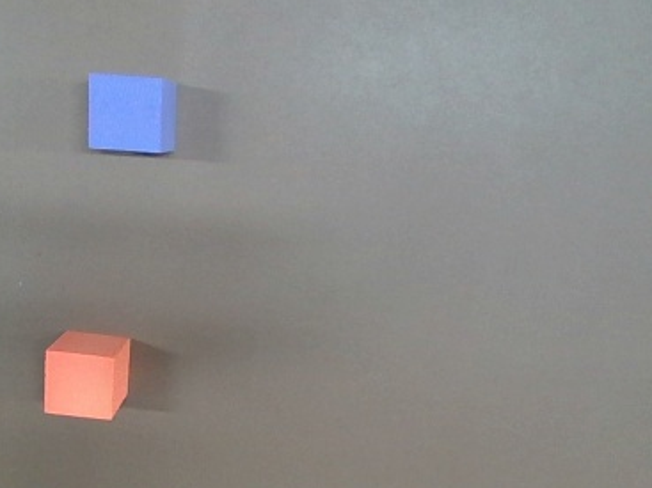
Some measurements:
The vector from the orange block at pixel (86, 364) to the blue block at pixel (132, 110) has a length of 22.6cm.
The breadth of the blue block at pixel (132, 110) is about 6.9cm.
